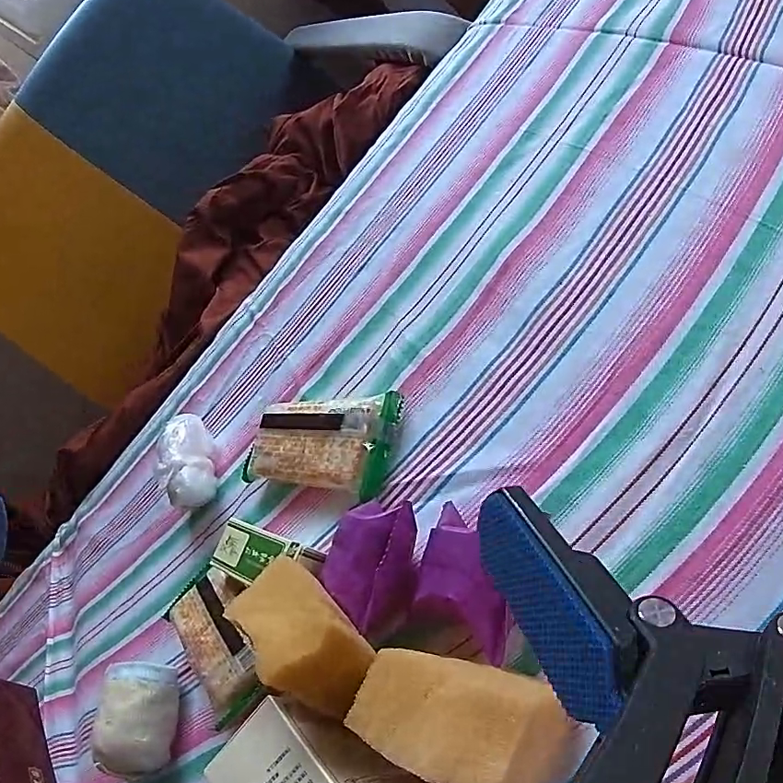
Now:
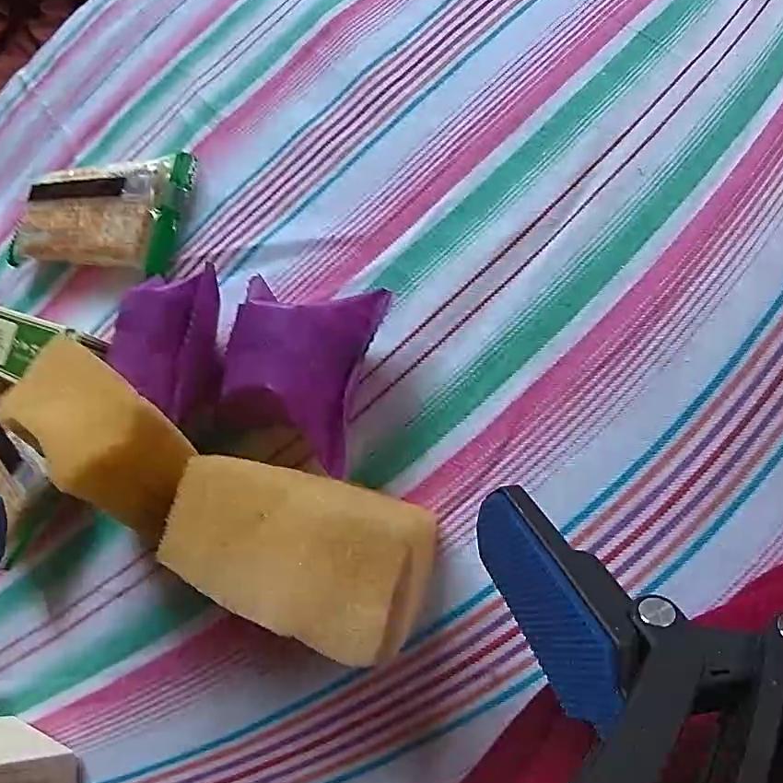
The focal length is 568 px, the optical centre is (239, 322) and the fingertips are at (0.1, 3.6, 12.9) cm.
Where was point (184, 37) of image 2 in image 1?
[389, 276]
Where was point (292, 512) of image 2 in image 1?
[449, 690]
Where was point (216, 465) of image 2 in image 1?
[399, 656]
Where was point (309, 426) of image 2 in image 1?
[478, 628]
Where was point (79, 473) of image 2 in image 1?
[281, 673]
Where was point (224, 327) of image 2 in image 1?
[419, 547]
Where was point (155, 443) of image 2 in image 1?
[343, 653]
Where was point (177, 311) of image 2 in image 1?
[377, 539]
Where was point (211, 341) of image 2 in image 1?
[408, 558]
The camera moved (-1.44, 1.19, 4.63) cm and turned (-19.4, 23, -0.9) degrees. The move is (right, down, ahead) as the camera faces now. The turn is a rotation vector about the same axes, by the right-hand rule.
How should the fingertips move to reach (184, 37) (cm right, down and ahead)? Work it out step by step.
Match in image 1: (389, 276)
Lens distortion: too large to triangulate
Depth by eye ≈ 29.3 cm
Right of the camera ≈ -3.1 cm
Down from the camera ≈ -16.2 cm
Offset = (right, down, depth) − fingertips = (-3.1, -16.2, 29.3) − (0.1, 3.6, 12.9) = (-3.2, -19.8, 16.4) cm
Between the fingers? no
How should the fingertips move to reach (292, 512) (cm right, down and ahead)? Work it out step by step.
Match in image 1: (449, 690)
Lens distortion: too large to triangulate
Depth by eye ≈ 12.1 cm
Right of the camera ≈ 1.2 cm
Down from the camera ≈ 4.2 cm
Offset = (right, down, depth) − fingertips = (1.2, 4.2, 12.1) − (0.1, 3.6, 12.9) = (1.1, 0.6, -0.8) cm
Between the fingers? yes
